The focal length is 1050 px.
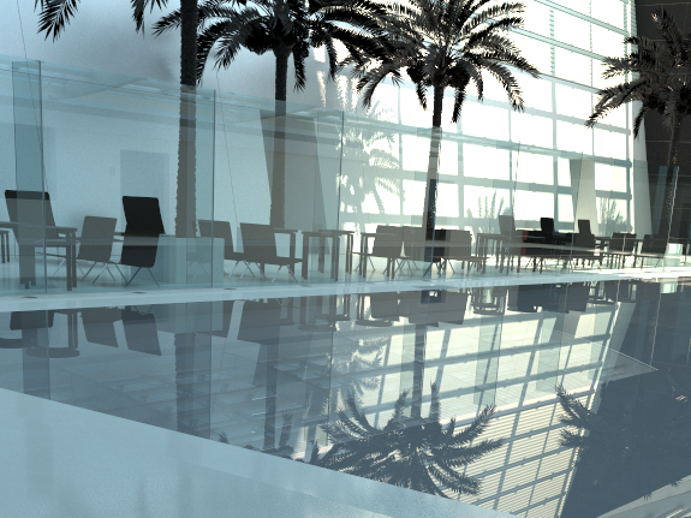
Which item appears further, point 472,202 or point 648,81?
point 648,81

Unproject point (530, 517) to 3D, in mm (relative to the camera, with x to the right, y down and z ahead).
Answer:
(857, 1166, 4709)

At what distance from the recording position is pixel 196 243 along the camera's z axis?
49.6 ft

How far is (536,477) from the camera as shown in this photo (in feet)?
17.9

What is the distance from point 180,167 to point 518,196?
30.5 feet

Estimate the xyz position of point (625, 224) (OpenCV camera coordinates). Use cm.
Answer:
(683, -81, 2648)

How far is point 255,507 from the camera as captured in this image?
14.7 feet

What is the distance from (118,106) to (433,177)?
7220 millimetres

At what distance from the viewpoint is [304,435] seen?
20.3 ft

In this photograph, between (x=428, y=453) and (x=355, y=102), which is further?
(x=355, y=102)

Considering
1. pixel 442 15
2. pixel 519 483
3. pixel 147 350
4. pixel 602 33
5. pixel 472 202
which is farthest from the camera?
pixel 602 33

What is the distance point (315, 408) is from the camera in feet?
23.2

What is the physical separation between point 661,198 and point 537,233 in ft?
21.6

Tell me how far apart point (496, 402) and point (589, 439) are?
4.04 ft

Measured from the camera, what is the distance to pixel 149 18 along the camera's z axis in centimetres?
2347

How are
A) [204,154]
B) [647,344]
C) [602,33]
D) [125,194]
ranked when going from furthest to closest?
1. [602,33]
2. [204,154]
3. [125,194]
4. [647,344]

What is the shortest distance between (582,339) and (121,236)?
6051mm

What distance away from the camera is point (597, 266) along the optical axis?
25.5 meters

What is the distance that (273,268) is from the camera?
1642cm

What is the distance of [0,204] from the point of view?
41.4 feet

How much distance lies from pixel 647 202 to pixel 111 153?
17091mm

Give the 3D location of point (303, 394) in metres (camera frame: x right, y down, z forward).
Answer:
(-0.30, 0.96, 7.55)

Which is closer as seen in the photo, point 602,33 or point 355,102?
point 355,102
